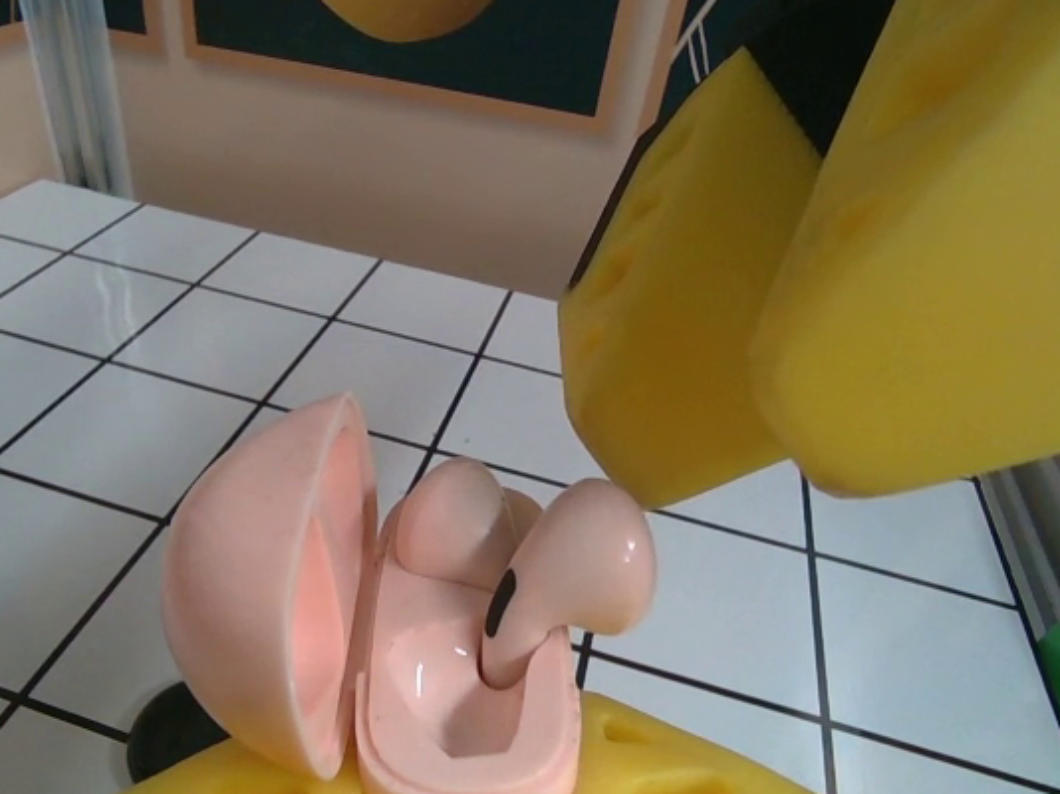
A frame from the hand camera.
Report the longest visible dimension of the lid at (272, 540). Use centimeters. 3.3 cm
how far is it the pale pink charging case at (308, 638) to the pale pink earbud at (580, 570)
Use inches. 1.0 in
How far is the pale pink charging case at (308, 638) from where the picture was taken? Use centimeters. 6.9 cm
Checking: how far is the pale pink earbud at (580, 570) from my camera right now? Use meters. 0.074 m
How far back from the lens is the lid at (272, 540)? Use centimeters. 6.6 cm
